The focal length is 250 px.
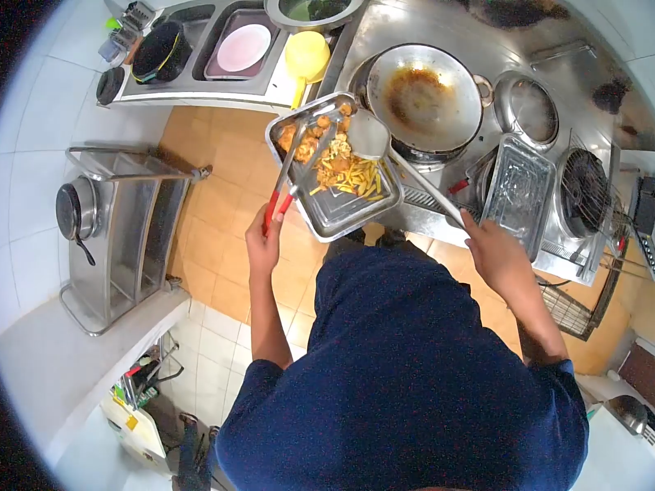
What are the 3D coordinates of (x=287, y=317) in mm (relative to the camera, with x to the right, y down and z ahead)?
(-252, 441, 1507)

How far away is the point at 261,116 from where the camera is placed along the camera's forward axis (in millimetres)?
1207

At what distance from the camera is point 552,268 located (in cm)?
67.8

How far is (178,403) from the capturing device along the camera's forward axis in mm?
1952

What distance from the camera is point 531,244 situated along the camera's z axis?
574 millimetres

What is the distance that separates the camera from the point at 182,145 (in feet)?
4.429

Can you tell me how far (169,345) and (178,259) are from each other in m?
0.833

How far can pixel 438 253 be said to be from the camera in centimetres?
168.4

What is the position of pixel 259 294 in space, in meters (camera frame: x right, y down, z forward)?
(-0.144, 0.101, 0.505)

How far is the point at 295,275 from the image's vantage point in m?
1.490

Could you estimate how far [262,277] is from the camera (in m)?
0.508

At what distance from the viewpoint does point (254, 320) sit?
1.631 ft

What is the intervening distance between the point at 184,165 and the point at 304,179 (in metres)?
0.968

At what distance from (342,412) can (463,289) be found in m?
0.312

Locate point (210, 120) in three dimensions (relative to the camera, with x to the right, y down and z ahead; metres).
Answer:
(-0.738, -0.742, 1.278)

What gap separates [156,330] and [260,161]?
4.023 feet
